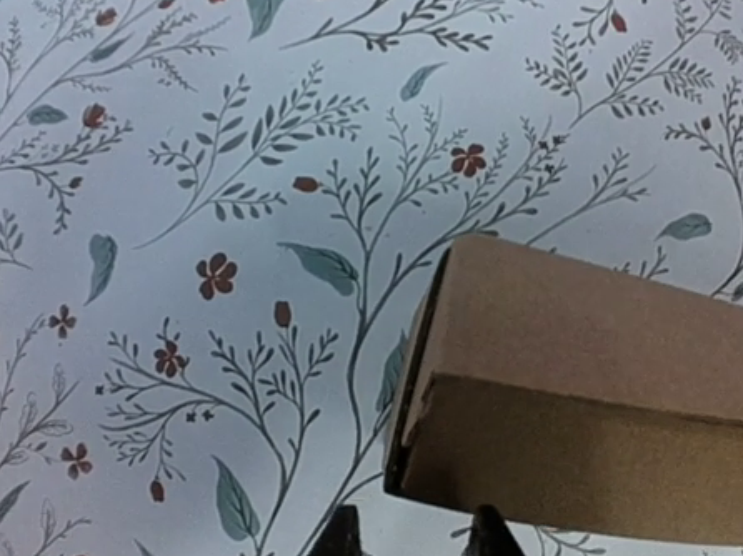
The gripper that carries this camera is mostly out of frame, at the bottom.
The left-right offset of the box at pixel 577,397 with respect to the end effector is 0.8 in right.
